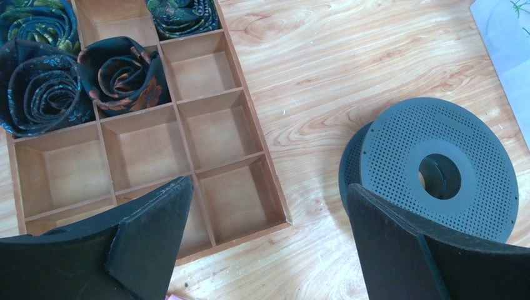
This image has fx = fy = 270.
Q1. If you kept only the pixel columns with index below width / 2, would the part of the wooden divided box at pixel (x=87, y=167) still be visible?
A1. yes

Q2. If the wooden divided box at pixel (x=87, y=167) gets towed away from the middle of the image, which side goes last, left or right?
A2. right

Q3. Cropping away the half of the image without the perforated disc at pixel (x=427, y=137), which half would be kept, right or left?
A3. right

